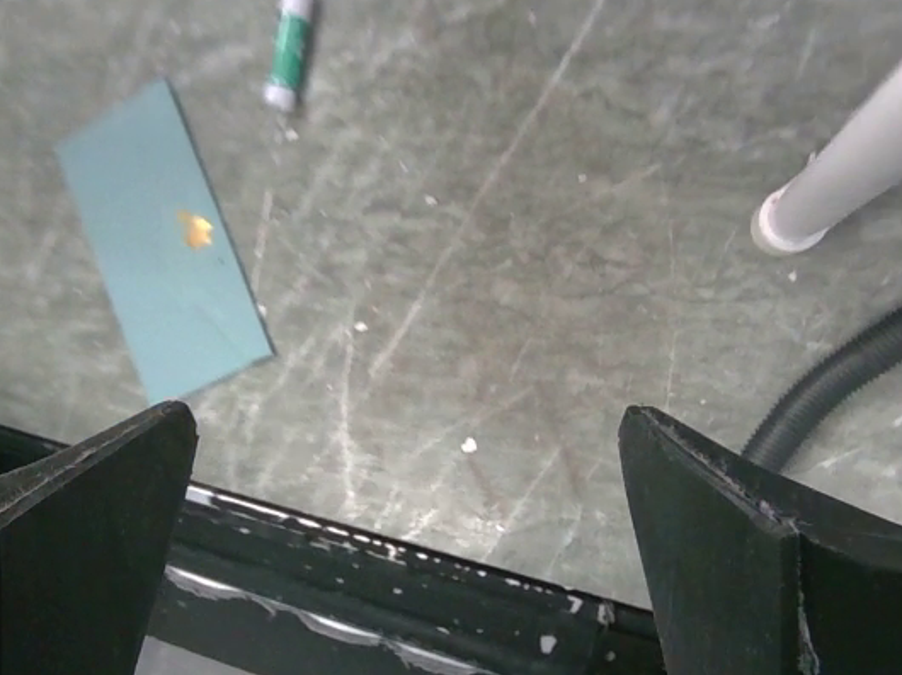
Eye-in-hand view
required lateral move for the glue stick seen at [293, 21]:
left
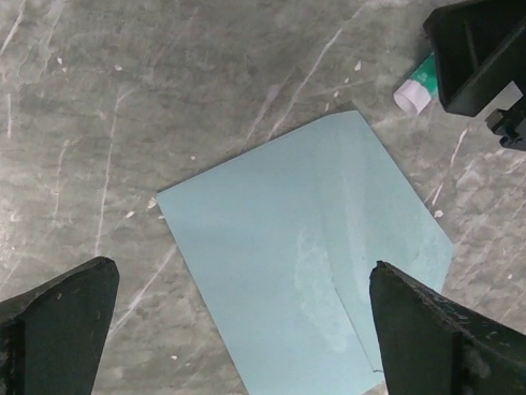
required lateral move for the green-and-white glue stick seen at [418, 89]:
right
